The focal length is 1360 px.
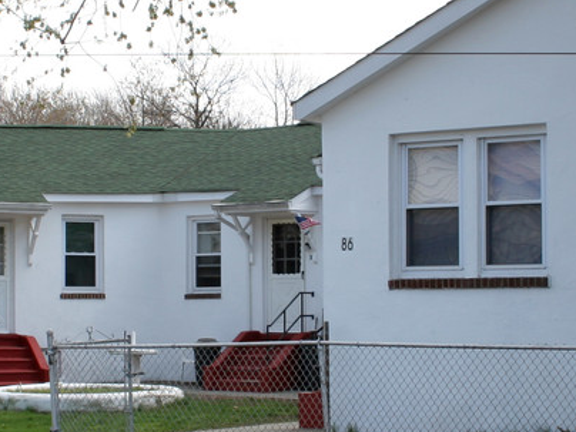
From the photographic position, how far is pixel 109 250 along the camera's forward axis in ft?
80.1

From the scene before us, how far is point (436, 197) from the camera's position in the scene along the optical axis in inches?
576

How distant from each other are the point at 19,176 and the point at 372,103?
11543 mm

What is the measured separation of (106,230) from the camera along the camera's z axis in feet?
80.3

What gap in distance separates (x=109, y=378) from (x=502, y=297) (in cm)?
1050

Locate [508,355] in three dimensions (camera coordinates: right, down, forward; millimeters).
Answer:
(2205, 1404, 13649)

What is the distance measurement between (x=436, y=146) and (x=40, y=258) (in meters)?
11.3

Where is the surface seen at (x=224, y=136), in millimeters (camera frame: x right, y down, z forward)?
(-1308, -1630, 27766)

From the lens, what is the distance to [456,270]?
14431 mm

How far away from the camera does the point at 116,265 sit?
80.1 ft

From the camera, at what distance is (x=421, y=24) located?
1436 cm

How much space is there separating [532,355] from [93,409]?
6.16 m

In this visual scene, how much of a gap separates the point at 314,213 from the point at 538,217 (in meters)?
7.36

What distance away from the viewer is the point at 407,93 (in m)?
14.6

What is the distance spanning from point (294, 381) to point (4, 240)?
22.4 ft

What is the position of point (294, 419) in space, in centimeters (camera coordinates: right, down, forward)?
(6, 213, 1412)

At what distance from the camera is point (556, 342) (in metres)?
13.9

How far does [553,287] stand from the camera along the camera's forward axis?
13813mm
